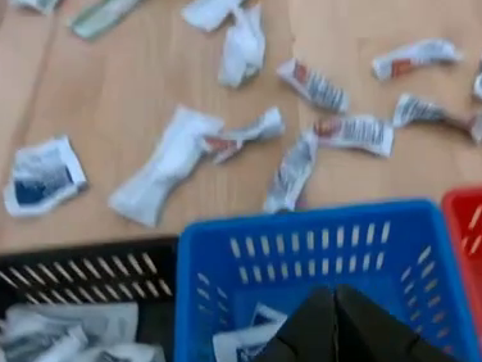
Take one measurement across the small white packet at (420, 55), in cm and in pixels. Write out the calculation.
Real size ≈ 6.0 cm
Edges: (373, 67), (454, 47)
Size in pixels = sqrt((454 - 373)^2 + (67 - 47)^2) = 83 px
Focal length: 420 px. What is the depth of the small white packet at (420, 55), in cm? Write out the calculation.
Depth = focal length * real size / size in pixels = 420 * 6.0 / 83 = 30.4 cm
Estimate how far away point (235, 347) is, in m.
0.19
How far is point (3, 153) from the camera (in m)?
0.28
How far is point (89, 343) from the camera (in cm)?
19.2
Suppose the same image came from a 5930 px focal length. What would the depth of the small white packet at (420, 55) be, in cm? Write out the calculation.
Depth = focal length * real size / size in pixels = 5930 * 6.0 / 83 = 428.7 cm
